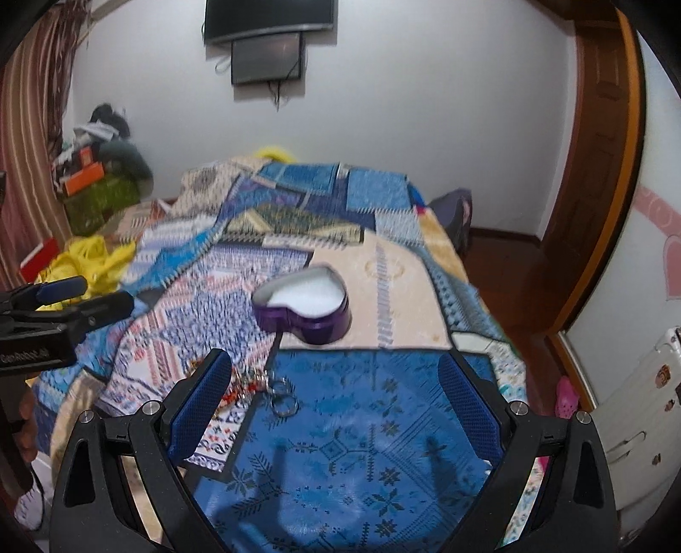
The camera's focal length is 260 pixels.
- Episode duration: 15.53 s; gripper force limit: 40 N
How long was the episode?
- The episode lasted 15.53 s.
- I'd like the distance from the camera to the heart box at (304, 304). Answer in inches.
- 10.4 inches
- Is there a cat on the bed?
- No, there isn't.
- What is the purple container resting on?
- The patchwork bedspread.
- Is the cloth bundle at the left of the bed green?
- No, it's yellow.
